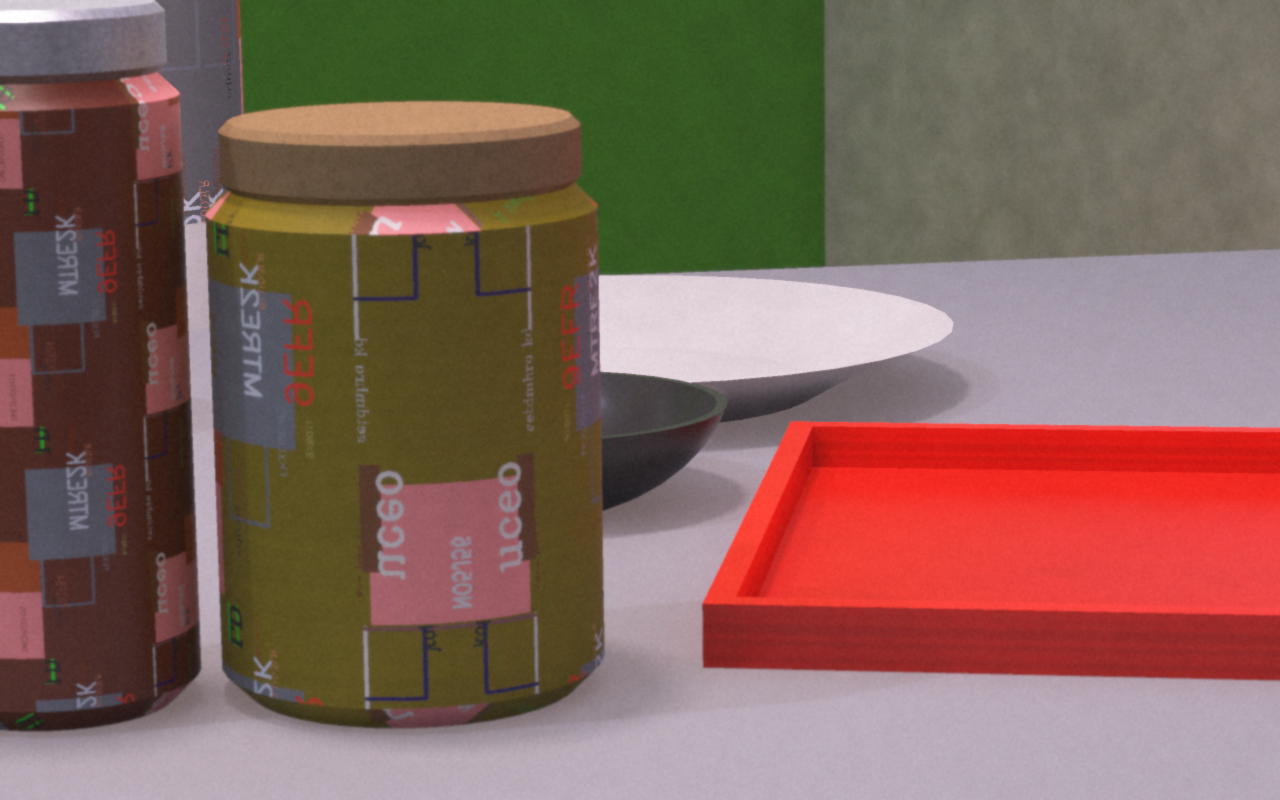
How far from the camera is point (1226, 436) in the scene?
0.950 meters

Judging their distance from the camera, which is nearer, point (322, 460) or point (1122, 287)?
point (322, 460)

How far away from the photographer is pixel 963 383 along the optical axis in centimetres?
111.7

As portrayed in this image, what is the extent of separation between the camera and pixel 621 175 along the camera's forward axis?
421.0 cm

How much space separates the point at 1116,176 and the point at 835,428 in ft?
9.822

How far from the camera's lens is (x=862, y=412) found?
1.068 metres

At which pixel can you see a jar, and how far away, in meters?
(406, 411), 0.696 meters

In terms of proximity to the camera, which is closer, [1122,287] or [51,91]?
[51,91]

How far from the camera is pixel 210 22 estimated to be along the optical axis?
1.238 metres

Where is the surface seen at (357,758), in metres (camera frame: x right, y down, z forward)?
(-0.059, 0.074, 0.693)

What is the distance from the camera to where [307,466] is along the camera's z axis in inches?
27.65

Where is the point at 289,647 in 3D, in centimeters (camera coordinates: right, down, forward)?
(-7.5, 5.3, 71.3)

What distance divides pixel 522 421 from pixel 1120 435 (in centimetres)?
29.7

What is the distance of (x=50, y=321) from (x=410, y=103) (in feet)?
0.357

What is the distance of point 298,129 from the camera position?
0.705 metres

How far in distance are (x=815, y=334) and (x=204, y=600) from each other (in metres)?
0.371

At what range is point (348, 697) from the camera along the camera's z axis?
709 mm

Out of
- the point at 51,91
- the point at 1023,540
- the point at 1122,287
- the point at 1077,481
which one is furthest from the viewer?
the point at 1122,287
